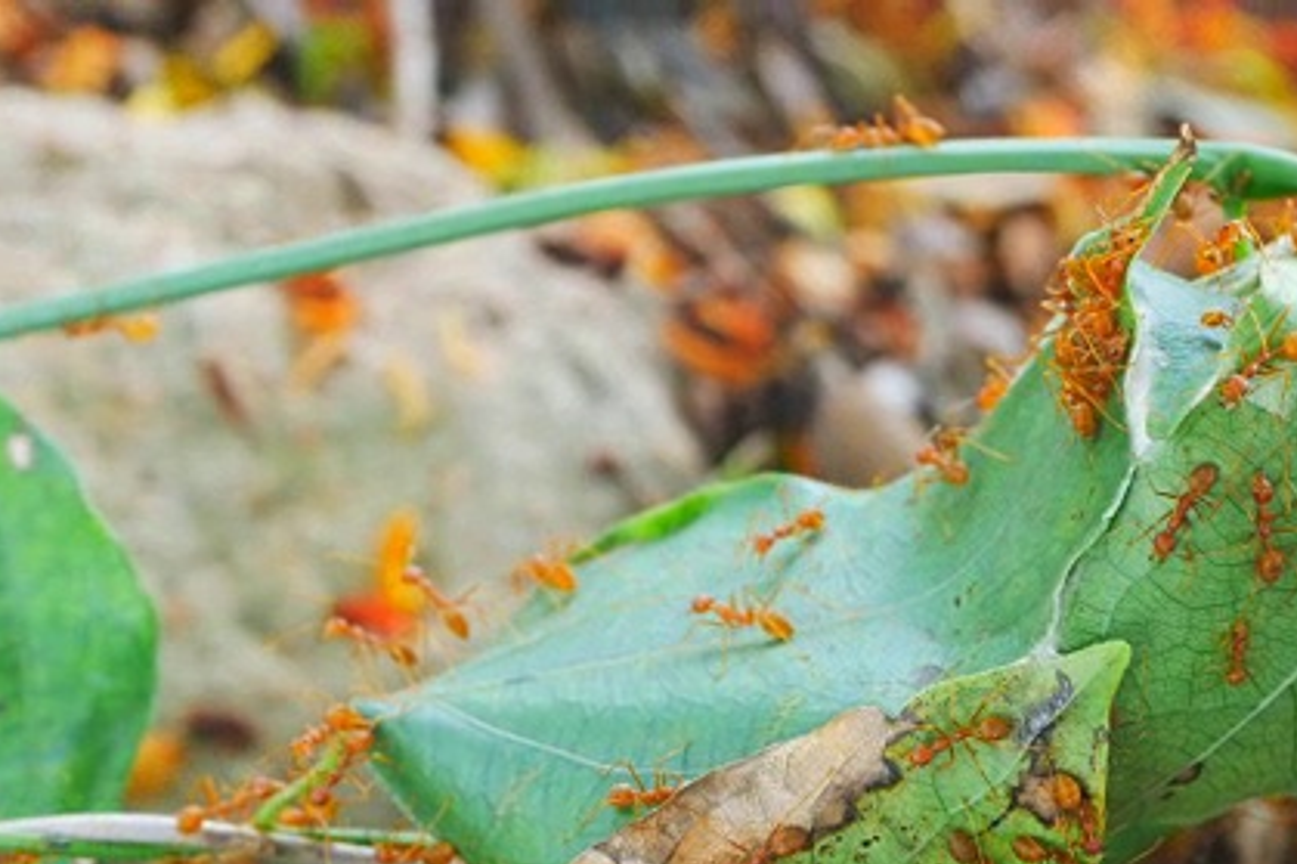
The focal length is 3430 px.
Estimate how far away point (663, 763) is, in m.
0.314
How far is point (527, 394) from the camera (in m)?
0.513
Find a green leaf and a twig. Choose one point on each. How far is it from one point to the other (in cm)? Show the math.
Green leaf: at (728, 673), depth ≈ 31.9 cm
Twig: at (47, 840), depth ≈ 33.9 cm
Gap in the image plane ≈ 6.8 cm
Depth gap = 33.9 - 31.9 = 2.0 cm
Straight-line distance = sqrt(gap in the image plane^2 + depth gap^2) = sqrt(6.8^2 + 2.0^2) = 7.1 cm
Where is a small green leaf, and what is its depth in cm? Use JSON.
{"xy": [883, 812], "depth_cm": 29.5}
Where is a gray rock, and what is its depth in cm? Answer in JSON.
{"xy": [227, 401], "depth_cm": 49.3}
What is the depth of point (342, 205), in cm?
53.6
